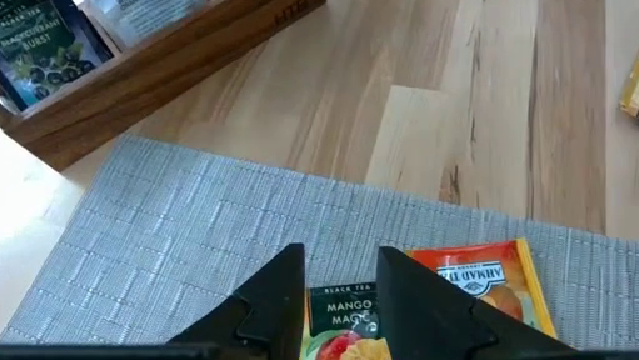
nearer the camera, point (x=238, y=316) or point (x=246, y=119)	point (x=238, y=316)
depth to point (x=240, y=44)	12.1in
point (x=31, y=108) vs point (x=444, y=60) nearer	point (x=31, y=108)
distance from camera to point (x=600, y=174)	9.2in
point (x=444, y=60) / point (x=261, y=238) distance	6.9in
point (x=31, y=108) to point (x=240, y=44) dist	5.7in
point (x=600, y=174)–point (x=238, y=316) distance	9.6in
